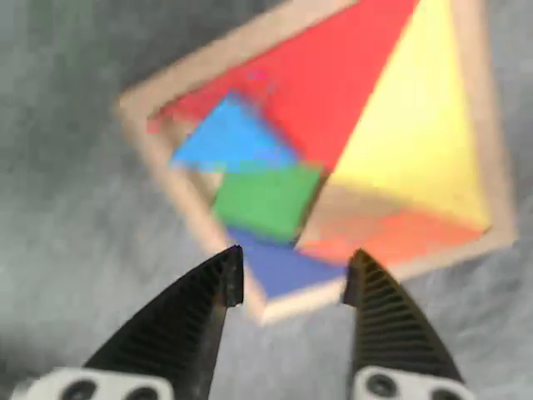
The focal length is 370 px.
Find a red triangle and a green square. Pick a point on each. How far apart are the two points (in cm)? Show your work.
Red triangle: at (311, 83), depth ≈ 13.2 cm
Green square: at (265, 203), depth ≈ 15.7 cm
Difference in the image plane ≈ 4.6 cm
Depth difference = 15.7 - 13.2 = 2.5 cm
Straight-line distance = √(difference in the image plane² + depth difference²) = √(4.6² + 2.5²) = 5.2 cm
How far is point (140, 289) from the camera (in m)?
0.195
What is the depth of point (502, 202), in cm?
15.2
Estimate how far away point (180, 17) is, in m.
0.137
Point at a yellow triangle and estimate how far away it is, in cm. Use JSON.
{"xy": [410, 149], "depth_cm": 14.3}
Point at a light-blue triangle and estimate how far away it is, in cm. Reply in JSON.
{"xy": [231, 141], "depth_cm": 14.3}
